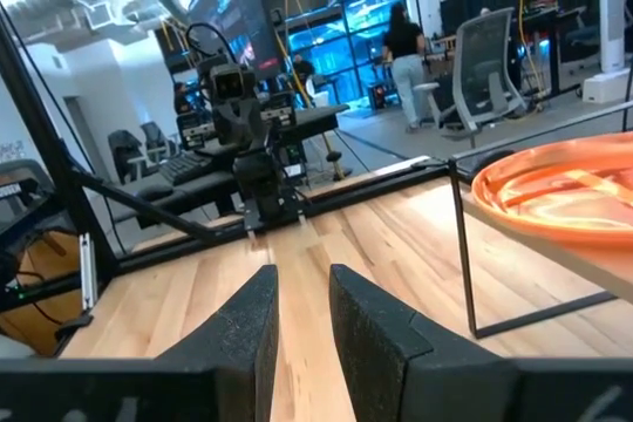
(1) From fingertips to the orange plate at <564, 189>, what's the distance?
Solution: about 24.0cm
